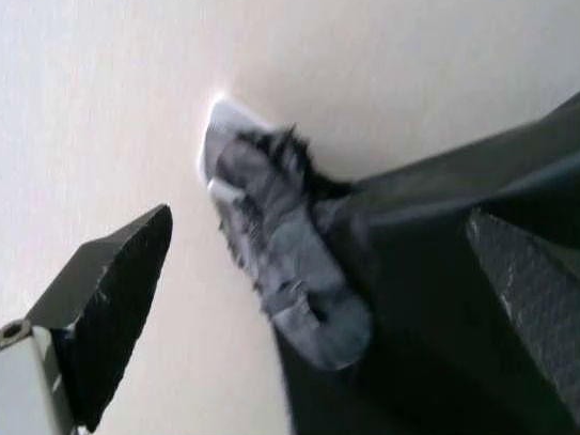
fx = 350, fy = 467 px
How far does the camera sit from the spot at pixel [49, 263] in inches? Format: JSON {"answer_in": 13.2}
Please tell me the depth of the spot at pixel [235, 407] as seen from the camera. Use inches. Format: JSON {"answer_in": 12.2}
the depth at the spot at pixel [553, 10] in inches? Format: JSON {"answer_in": 6.1}
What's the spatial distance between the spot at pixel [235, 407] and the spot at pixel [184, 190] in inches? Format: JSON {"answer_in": 6.1}
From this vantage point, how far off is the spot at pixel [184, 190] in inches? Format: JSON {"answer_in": 10.0}
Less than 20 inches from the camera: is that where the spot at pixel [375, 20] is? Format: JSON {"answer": true}
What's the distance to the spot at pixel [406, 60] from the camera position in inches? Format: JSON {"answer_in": 7.1}
